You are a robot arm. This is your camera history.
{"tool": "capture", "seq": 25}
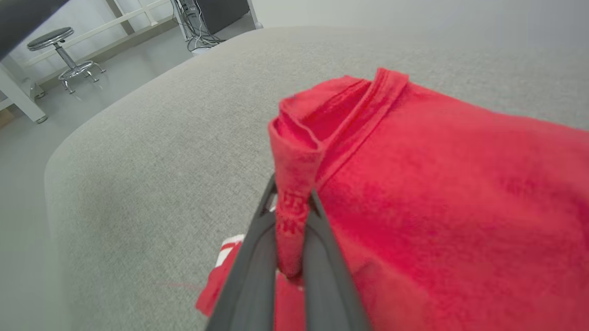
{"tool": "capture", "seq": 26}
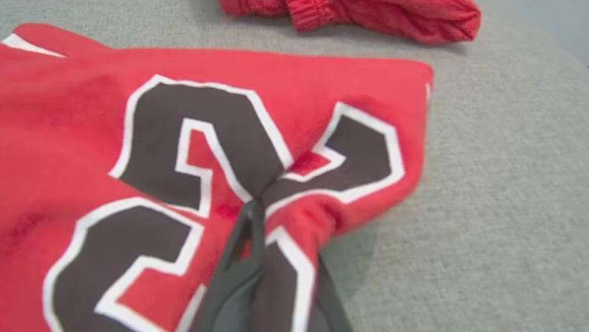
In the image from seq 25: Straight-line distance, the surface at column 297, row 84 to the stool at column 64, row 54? 107.9 inches
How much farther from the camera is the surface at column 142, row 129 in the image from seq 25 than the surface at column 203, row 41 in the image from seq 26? 3.1 inches
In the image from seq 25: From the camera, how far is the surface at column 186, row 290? 5.8 inches
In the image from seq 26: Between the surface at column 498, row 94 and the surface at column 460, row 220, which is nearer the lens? the surface at column 460, row 220
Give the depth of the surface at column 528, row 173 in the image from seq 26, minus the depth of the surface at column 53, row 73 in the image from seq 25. -79.4 inches
